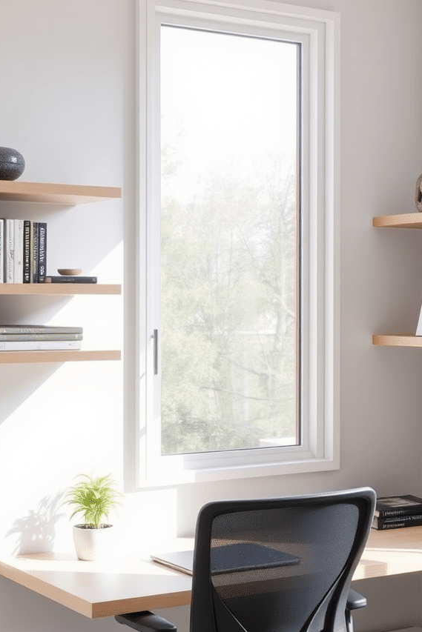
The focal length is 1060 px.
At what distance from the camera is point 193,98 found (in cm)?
342

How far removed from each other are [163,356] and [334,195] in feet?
2.68

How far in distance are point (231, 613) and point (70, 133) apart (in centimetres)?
148

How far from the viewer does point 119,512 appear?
317 cm

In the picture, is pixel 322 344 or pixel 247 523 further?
pixel 322 344

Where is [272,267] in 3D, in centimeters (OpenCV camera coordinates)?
(21, -16, 356)

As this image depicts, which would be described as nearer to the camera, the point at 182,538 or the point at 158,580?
the point at 158,580

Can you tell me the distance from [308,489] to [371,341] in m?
0.56

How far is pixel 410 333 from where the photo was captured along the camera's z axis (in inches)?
147

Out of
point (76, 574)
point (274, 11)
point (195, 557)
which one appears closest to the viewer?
point (195, 557)

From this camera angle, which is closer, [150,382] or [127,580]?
[127,580]

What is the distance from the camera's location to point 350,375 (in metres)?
3.63

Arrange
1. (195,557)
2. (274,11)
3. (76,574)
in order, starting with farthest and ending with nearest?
(274,11) > (76,574) > (195,557)

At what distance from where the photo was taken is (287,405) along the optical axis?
359 cm

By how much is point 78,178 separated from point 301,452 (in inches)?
47.1

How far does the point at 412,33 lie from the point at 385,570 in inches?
75.6

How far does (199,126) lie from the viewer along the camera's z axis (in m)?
3.43

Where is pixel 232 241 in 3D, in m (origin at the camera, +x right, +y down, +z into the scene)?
(0.07, -0.24, 3.48)

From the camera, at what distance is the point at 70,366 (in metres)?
3.12

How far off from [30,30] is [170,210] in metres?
0.68

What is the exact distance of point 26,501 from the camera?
305 centimetres

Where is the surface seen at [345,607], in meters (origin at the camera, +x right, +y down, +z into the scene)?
(0.33, 0.72, 2.59)

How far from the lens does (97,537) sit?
2.98 metres
